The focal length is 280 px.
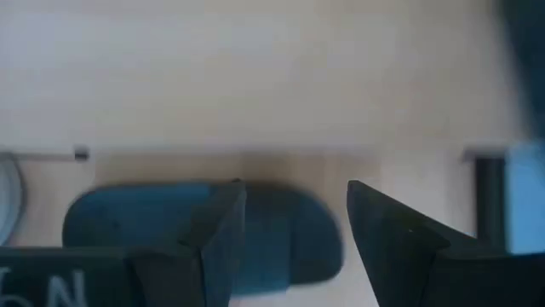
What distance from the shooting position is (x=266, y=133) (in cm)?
27.7

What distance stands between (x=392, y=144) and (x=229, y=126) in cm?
16.7

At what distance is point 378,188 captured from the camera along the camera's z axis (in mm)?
282

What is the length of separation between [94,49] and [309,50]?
213 mm

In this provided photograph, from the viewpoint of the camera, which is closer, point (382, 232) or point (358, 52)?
point (382, 232)

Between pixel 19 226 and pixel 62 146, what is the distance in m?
0.083

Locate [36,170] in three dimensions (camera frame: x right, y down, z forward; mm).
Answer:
(-224, 16, 261)

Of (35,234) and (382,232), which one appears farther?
(35,234)

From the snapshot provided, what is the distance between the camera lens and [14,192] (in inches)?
9.70

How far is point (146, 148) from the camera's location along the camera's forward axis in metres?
0.269

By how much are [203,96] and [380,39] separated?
193mm

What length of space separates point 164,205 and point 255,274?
0.102 meters

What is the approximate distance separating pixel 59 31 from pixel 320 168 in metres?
0.290

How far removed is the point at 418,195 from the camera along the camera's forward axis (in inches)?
11.16

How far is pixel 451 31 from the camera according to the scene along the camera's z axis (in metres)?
0.295

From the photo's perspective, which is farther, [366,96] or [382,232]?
[366,96]

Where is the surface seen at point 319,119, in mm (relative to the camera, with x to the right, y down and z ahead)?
(49, -34, 281)

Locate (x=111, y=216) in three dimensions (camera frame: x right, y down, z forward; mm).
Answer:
(-141, 55, 242)

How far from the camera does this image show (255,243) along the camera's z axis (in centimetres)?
24.9

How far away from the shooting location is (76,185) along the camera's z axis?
263 mm

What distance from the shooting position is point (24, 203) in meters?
0.258
